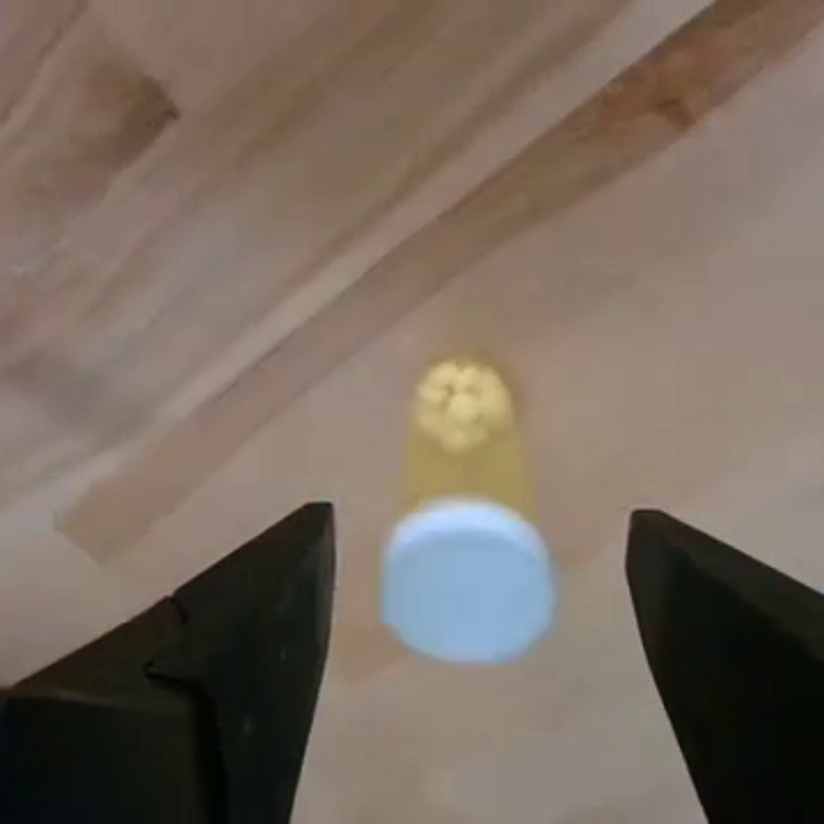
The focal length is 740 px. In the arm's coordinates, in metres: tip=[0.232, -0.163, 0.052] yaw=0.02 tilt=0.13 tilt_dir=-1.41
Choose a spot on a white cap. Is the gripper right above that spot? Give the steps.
White cap: pixel (468, 564)
Spot straight below the gripper: (493, 548)
Error right in the image ≈ -0.004 m
Error up in the image ≈ 0.002 m
Image right, in the arm's axes = (cos(yaw), sin(yaw)) = (cos(0.02), sin(0.02)) = (1.000, 0.020)
Image up, in the arm's axes = (-sin(yaw), cos(yaw)) = (-0.020, 1.000)
Move = error right × image right + error up × image up = -0.004 × (1.000, 0.020) + 0.002 × (-0.020, 1.000) = (-0.004, 0.002) m
Goal = tip + move = (0.232, -0.163) + (-0.004, 0.002) = (0.228, -0.161) m
Distance to move = √((-0.004)² + 0.002²) = 0.004 m
Lined up (within 0.02 m)? 0.004 < 0.02, so yes
